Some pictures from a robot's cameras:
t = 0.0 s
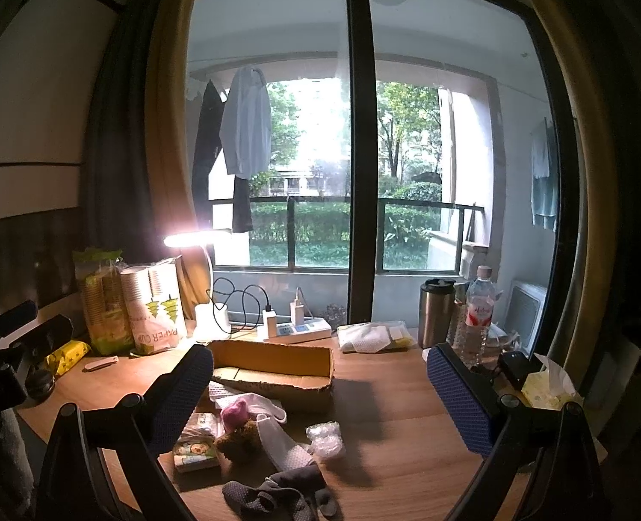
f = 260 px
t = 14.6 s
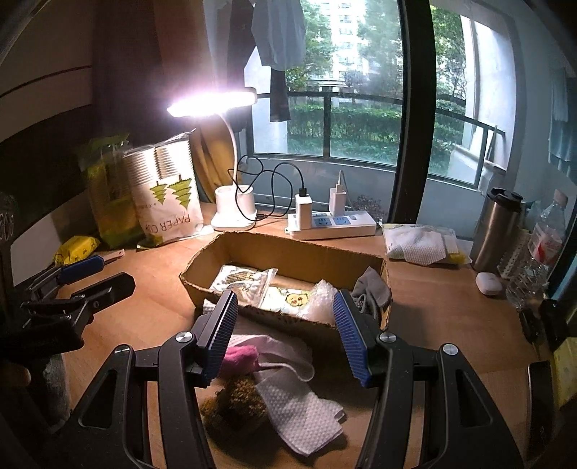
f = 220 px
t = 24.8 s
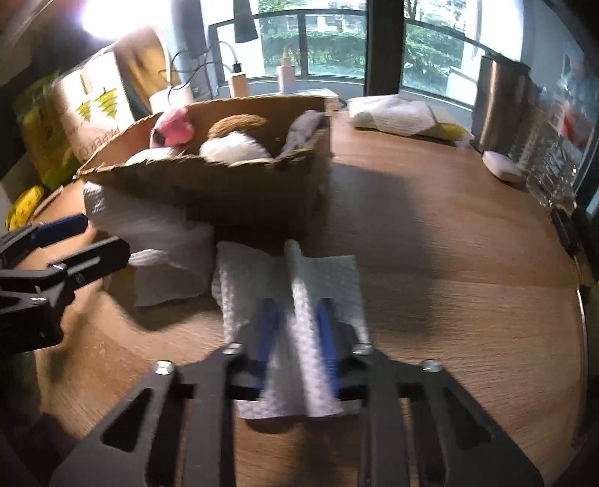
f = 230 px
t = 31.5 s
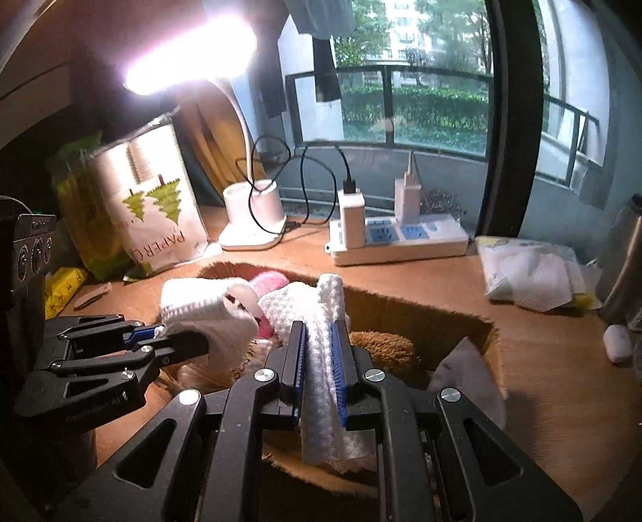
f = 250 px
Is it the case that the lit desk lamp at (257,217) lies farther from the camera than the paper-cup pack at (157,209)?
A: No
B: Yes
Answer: B
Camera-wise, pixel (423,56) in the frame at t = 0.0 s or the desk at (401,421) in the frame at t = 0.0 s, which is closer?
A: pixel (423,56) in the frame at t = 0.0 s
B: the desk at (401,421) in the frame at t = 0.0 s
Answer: B
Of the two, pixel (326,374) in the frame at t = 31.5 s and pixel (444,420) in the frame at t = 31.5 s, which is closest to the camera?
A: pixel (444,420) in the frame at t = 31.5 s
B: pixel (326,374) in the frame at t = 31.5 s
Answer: A
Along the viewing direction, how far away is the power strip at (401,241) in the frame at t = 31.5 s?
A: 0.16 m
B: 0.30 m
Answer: B
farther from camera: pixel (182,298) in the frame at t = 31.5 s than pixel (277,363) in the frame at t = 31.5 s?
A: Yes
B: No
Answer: A
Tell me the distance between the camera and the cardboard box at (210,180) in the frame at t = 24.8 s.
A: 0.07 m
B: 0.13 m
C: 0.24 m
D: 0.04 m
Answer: B
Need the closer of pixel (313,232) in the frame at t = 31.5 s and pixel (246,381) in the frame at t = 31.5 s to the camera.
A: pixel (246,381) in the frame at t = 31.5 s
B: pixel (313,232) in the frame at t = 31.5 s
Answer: A
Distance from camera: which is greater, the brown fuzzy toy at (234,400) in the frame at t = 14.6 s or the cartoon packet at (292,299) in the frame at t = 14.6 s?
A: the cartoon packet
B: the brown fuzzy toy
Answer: A
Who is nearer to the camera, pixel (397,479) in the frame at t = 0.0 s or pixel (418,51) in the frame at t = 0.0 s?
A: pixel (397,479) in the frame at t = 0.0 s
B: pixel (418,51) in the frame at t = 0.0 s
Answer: A
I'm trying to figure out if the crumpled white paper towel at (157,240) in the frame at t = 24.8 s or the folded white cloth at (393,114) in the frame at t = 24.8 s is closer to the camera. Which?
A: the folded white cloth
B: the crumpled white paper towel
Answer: B
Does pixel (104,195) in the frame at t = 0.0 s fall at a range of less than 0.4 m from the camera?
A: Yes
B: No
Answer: B
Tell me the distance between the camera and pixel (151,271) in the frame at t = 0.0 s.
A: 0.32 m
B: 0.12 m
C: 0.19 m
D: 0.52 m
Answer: D
